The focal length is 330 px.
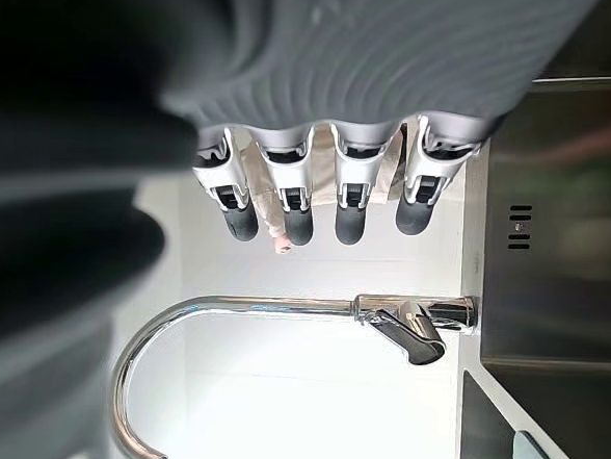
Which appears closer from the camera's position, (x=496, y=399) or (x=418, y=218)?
(x=418, y=218)

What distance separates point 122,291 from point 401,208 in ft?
0.436

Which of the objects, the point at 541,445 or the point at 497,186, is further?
the point at 497,186

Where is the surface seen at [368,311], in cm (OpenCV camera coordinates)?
(6.7, 8.8, 34.5)

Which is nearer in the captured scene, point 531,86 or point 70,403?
point 70,403

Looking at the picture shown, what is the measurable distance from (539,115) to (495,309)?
0.695 feet

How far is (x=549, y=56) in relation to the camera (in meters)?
0.069

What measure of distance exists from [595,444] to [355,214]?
21.3cm

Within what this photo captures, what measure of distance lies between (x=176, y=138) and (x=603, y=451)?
0.286 metres

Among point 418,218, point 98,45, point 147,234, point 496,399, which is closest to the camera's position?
point 98,45

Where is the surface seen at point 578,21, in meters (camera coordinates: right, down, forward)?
(0.051, -0.039, 0.064)

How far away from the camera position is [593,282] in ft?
1.182

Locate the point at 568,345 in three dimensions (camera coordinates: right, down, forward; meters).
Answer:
(0.284, 0.125, 0.351)

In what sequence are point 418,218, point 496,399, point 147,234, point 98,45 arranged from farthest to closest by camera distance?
point 496,399 > point 418,218 > point 147,234 > point 98,45

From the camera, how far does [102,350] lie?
0.072 m

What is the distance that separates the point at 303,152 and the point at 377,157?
0.098 feet

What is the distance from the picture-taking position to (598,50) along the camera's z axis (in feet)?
0.963

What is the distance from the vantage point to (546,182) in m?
0.364

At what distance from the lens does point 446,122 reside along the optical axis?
0.096 metres

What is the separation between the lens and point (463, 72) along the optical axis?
0.187 feet

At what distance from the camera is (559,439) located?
0.204 m

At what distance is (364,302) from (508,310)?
16.7cm

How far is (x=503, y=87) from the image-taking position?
66 mm
